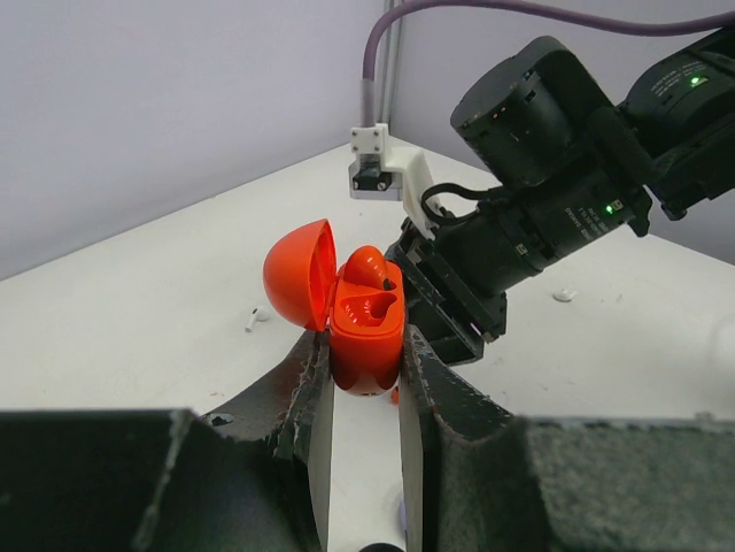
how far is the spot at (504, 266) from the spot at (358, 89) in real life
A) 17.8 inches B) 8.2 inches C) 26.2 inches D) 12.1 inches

C) 26.2 inches

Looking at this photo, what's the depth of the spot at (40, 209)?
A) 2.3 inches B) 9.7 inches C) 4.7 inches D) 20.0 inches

D) 20.0 inches

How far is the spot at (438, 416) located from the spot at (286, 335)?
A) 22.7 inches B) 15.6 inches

B) 15.6 inches

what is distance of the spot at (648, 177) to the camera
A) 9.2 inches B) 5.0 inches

A) 9.2 inches

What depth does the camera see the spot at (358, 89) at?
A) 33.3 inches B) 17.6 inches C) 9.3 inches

A) 33.3 inches

